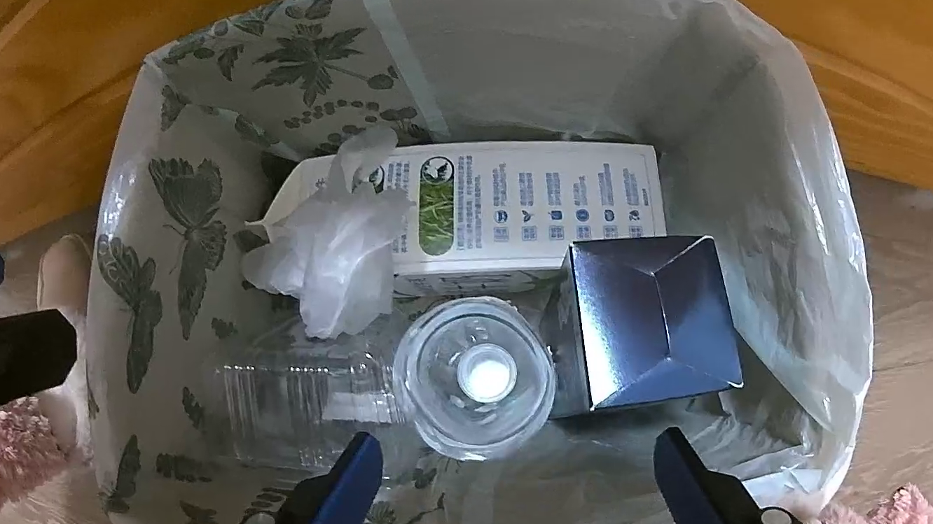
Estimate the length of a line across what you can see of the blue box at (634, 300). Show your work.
Actual span ≈ 6.1 cm
Edge pixels: (626, 238), (648, 404)
Span in pixels = √((648 − 626)² + (404 − 238)²) = 167 px
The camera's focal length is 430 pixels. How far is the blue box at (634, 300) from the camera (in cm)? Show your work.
Depth = focal length × actual span ÷ span in pixels = 430 × 6.1 ÷ 167 = 15.7 cm
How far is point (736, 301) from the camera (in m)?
0.161
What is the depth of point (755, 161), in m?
0.138
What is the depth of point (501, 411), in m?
0.205
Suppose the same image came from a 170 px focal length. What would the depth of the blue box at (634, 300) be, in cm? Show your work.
Depth = focal length × actual span ÷ span in pixels = 170 × 6.1 ÷ 167 = 6.2 cm
